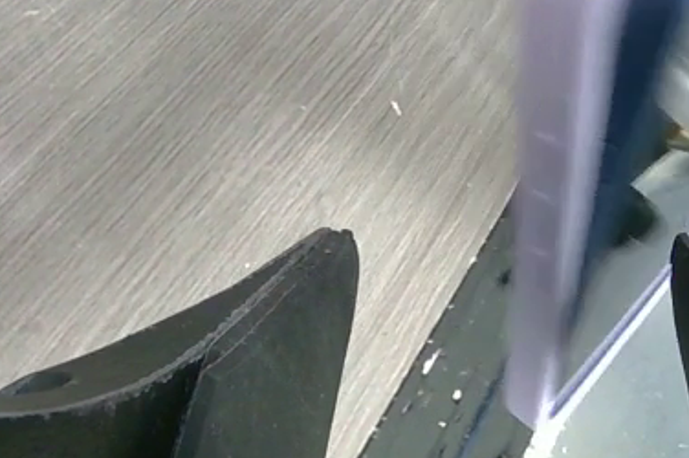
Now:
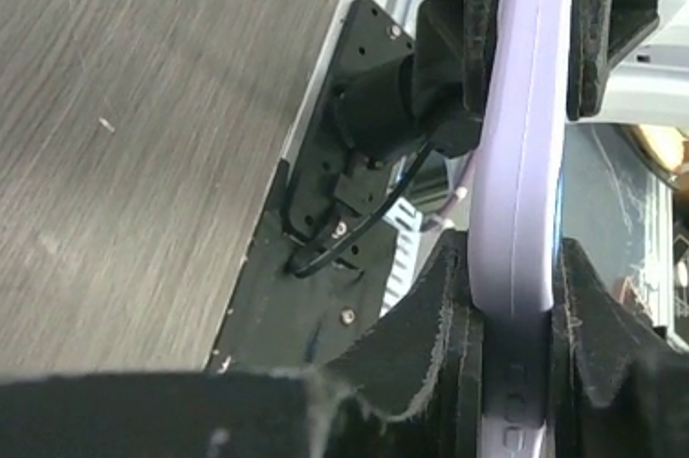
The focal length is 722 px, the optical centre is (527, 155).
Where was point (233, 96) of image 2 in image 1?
[501, 102]
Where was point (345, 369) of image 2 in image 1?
on the gripper
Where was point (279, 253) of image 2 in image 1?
[503, 262]
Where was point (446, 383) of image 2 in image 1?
on the gripper
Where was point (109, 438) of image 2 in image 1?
on the gripper
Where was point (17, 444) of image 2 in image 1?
on the gripper
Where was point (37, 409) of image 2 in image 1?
on the gripper
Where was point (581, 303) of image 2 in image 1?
on the gripper
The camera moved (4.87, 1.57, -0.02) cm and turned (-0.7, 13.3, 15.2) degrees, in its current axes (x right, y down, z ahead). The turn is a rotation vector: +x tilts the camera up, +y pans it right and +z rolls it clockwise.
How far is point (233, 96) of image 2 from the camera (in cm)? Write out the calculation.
Match in image 1: (501, 102)
Lens distortion: small
Without the rotation = (501, 102) rotated by (0.7, -13.3, -15.2) degrees = (316, 123)
Parallax in x = 316 − 233 = 83 px
Pixels from centre = 316 − 527 = -211 px
Depth = (focal length × move right − pixels from centre × move ahead) ÷ parallax = (722 × 4.87 − (-211) × (-0.02)) ÷ 83 = (3516.14 − 4.22) ÷ 83 = 3511.92 ÷ 83 = 42.3 cm
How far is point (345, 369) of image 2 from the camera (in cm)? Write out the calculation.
Match in image 1: it moves with the camera, so can't triangulate
Estimated depth ≈ 7.7 cm
